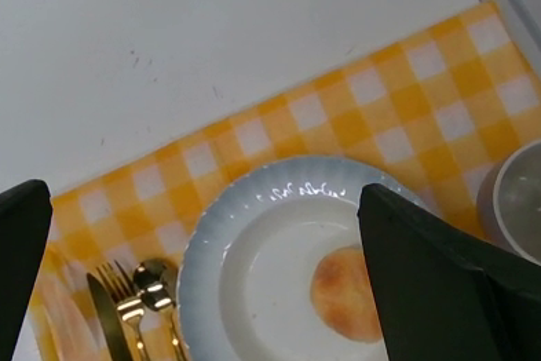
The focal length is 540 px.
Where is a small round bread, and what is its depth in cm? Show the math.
Position in the image: (343, 302)
Edge pixels: (331, 252), (351, 339)
Apparent span = √((351 − 331)² + (339 − 252)²) = 89 px
Real span ≈ 6.2 cm
Distance from the camera = focal length × real span / apparent span = 540 × 6.2 / 89 = 37.6 cm
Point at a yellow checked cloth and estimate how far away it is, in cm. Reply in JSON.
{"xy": [435, 108], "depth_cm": 42.4}
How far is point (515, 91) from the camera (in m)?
0.414
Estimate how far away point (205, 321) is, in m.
0.411
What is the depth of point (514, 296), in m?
0.071
